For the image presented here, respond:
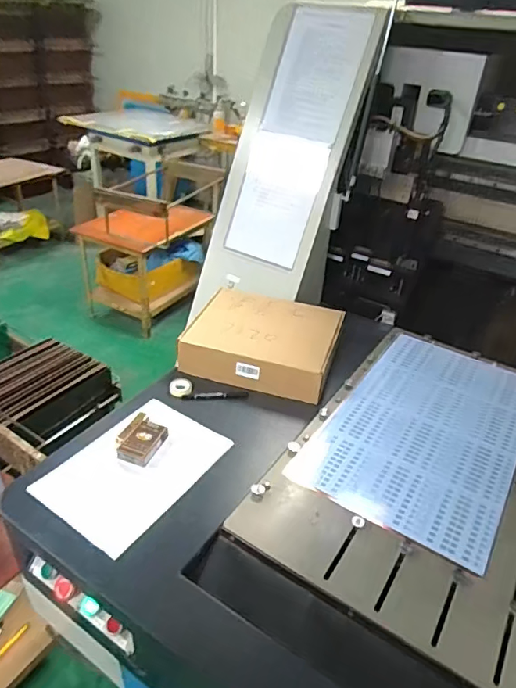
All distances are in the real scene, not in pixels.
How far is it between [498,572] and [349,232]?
947mm

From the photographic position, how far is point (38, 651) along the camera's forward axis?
1253 mm

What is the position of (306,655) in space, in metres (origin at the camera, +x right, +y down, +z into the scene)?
(0.066, 0.425, 0.685)

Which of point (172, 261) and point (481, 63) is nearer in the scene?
point (481, 63)

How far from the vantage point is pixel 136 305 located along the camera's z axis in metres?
2.655

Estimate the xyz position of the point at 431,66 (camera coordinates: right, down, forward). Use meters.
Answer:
(0.445, -0.711, 1.285)

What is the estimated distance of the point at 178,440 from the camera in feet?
3.144

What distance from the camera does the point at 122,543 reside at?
2.514 ft

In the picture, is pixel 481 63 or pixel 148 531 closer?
pixel 148 531

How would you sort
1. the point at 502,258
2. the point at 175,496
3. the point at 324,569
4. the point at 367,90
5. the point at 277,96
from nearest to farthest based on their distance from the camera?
1. the point at 324,569
2. the point at 175,496
3. the point at 367,90
4. the point at 277,96
5. the point at 502,258

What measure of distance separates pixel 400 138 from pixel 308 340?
0.645m

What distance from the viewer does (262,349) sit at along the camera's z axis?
109.6 cm

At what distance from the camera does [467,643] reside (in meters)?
0.660

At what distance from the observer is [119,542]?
767mm

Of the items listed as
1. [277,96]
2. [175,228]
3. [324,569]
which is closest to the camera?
[324,569]

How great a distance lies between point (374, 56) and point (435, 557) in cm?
103.1

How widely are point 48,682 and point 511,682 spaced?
117.5 cm

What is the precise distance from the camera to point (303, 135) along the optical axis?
1.293m

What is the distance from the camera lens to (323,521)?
80.3 cm

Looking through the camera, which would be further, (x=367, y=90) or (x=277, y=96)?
(x=277, y=96)

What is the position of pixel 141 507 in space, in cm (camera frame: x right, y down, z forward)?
(-19.1, 26.6, 82.2)

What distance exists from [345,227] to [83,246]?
1705 mm

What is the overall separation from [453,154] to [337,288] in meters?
0.473
